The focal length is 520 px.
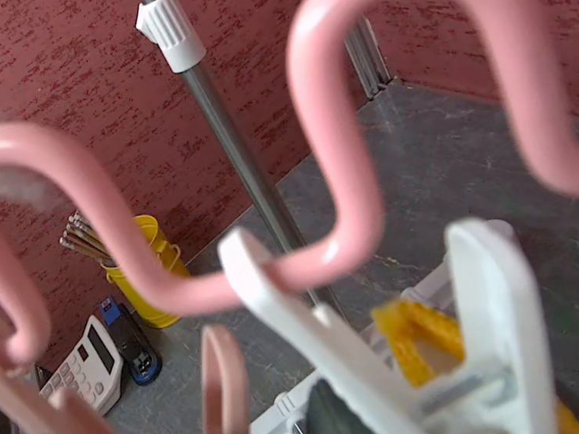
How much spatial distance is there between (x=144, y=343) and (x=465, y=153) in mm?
481

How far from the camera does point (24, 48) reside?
628 mm

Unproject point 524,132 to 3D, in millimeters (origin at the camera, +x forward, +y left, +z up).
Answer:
(64, -24, 9)

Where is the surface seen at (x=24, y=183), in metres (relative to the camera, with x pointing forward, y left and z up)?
(0.073, 0.040, 0.004)

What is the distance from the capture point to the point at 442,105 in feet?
2.747

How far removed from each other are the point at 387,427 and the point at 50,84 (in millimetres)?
700

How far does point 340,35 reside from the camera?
0.080 metres

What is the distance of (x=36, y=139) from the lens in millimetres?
71

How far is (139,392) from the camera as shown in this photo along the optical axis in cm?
68.2

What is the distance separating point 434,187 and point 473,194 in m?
0.048

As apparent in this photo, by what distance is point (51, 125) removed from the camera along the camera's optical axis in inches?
27.02

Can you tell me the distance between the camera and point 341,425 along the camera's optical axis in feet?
0.301

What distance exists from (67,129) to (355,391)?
0.707 meters

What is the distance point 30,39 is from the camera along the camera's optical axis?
2.062ft

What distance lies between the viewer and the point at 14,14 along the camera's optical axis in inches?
23.86

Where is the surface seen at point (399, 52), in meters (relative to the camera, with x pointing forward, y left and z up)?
(0.909, -0.174, 0.259)
